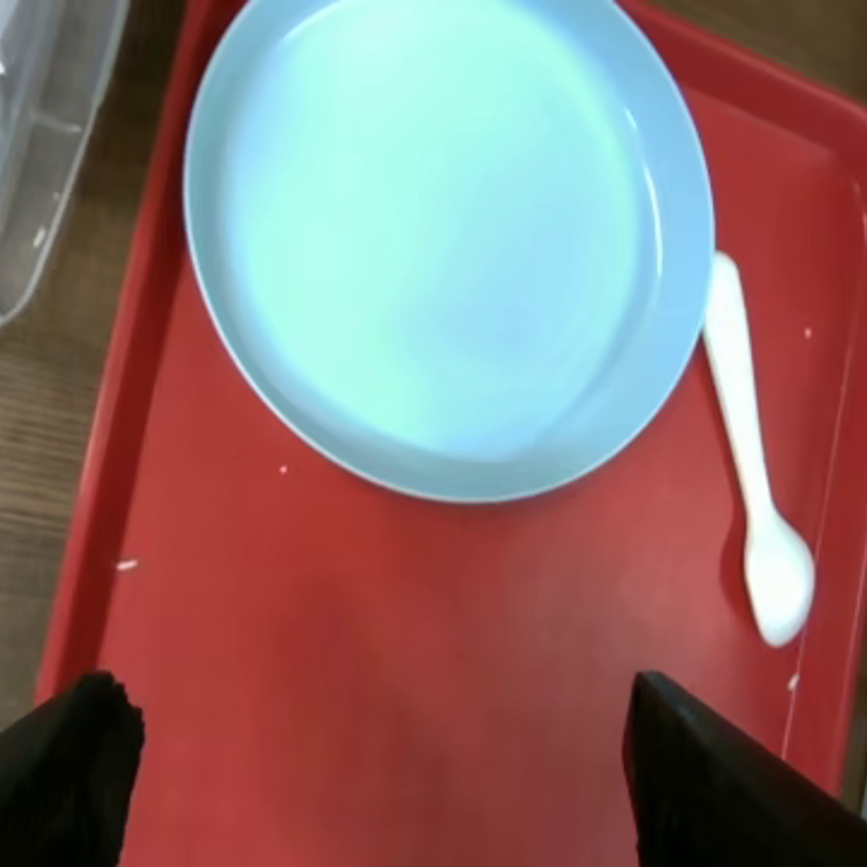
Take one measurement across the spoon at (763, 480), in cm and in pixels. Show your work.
Actual size: about 15.3 cm
Opposite edges: (725, 255), (791, 639)
Size in pixels = sqrt((791 - 725)^2 + (639 - 255)^2) = 390 px
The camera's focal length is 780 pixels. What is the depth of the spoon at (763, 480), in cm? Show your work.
Depth = focal length * actual size / size in pixels = 780 * 15.3 / 390 = 30.6 cm
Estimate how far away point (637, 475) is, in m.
0.293
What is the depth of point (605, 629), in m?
0.289
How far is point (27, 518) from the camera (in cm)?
22.9
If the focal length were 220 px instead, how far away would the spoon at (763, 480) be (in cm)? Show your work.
Depth = focal length * actual size / size in pixels = 220 * 15.3 / 390 = 8.6 cm
